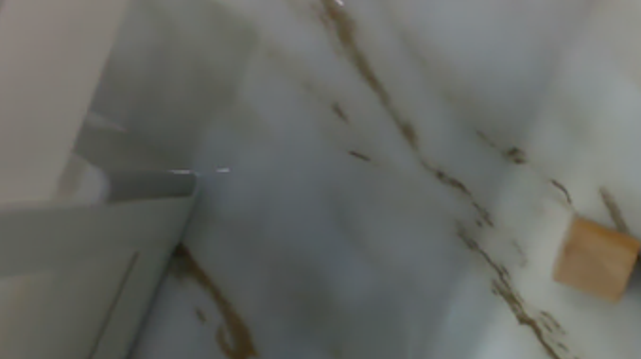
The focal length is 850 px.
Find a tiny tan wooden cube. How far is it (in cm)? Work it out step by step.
Position in the image: (598, 257)
Edge pixels: (562, 246), (630, 273)
Size in pixels = sqrt((630 - 562)^2 + (273 - 246)^2) = 73 px
Physical size ≈ 3.2 cm
Distance = focal length * physical size / size in pixels = 850 * 3.2 / 73 = 37.3 cm
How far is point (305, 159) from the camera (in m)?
0.430
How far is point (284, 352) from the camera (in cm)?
43.8
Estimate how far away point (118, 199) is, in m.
0.357
